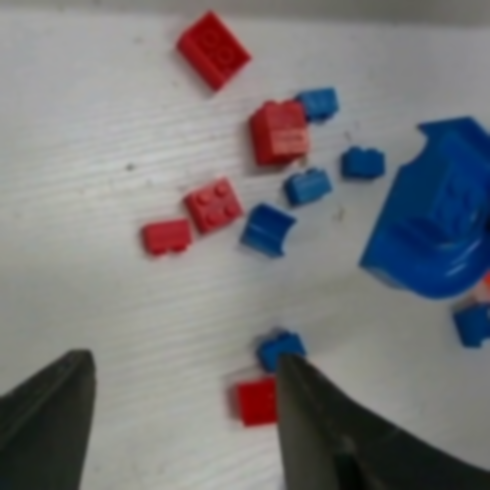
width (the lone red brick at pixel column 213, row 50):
0.024 m.
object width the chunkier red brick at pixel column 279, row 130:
0.022 m.
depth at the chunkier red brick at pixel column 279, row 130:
0.228 m.
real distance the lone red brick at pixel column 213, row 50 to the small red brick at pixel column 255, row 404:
0.134 m.
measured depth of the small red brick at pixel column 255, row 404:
0.224 m.
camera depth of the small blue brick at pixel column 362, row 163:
0.248 m.
